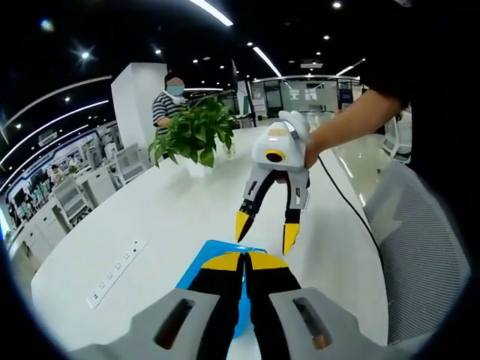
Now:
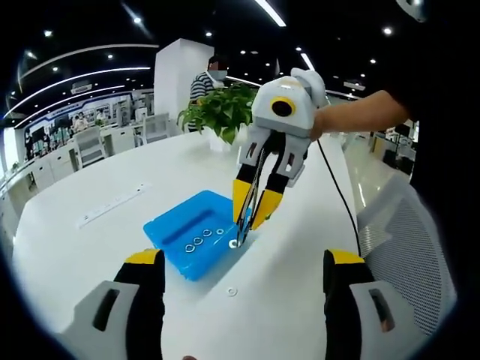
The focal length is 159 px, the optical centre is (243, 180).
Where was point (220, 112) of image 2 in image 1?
[192, 135]
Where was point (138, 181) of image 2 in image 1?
[132, 235]
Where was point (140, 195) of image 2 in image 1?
[139, 255]
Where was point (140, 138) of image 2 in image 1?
[116, 176]
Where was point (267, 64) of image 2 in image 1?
[221, 67]
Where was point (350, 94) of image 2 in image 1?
[309, 74]
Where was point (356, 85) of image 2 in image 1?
[314, 64]
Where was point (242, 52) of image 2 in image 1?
[195, 61]
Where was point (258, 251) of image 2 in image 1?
hidden
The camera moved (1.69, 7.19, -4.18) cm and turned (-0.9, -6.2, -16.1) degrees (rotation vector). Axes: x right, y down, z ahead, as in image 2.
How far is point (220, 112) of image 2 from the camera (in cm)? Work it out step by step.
Match in image 1: (192, 135)
Lens distortion: too large to triangulate
Depth ~ 62.2 cm
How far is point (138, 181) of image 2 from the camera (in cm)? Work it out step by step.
Match in image 1: (132, 235)
Lens distortion: too large to triangulate
Depth ~ 47.0 cm
